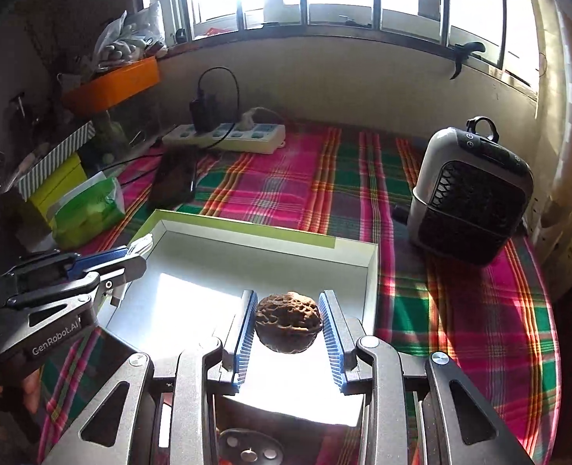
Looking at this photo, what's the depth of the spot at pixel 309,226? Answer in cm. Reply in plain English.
Along the camera's viewing axis, the spot at pixel 309,226 is 26.5 centimetres out.
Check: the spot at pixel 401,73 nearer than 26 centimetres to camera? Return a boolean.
False
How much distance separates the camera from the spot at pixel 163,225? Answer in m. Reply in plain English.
The spot at pixel 163,225 lies at roughly 0.264 metres from the camera.
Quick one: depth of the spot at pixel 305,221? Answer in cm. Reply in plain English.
The spot at pixel 305,221 is at a depth of 27.1 centimetres.
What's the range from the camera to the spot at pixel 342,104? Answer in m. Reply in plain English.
In this image, the depth of the spot at pixel 342,104 is roughly 0.434 metres.
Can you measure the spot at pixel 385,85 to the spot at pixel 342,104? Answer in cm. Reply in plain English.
The distance separating the spot at pixel 385,85 and the spot at pixel 342,104 is roughly 10.1 centimetres.
